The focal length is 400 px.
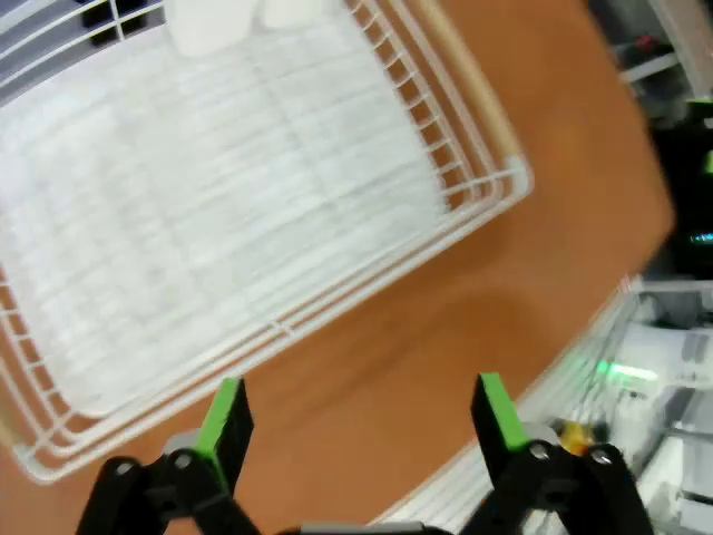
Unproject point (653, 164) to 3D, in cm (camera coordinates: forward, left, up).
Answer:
(65.1, -61.7, 22.6)

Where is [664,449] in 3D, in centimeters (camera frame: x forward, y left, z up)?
(78.0, -83.3, -47.4)

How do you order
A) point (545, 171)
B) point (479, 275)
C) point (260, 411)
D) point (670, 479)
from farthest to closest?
point (670, 479)
point (545, 171)
point (479, 275)
point (260, 411)

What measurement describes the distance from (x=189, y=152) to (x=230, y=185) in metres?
0.05

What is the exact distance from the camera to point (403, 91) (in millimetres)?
425

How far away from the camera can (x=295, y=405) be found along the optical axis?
368mm

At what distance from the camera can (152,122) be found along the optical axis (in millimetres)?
328

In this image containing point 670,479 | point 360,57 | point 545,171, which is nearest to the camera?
point 360,57

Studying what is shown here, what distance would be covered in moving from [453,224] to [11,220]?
1.509 feet

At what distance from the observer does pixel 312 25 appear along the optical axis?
38.9cm

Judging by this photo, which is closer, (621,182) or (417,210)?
(417,210)

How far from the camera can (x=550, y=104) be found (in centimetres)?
51.8

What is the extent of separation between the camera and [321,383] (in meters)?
0.38

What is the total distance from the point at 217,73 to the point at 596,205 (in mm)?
562

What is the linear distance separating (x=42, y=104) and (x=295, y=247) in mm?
302

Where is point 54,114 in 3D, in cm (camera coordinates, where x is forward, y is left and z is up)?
(29.0, 29.1, 15.4)

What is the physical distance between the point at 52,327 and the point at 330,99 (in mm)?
351

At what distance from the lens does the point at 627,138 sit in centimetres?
61.0

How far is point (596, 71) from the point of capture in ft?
1.91

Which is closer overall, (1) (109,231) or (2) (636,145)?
(1) (109,231)

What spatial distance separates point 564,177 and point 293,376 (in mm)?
457

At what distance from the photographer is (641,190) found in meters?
0.62

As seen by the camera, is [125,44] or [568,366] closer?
[125,44]
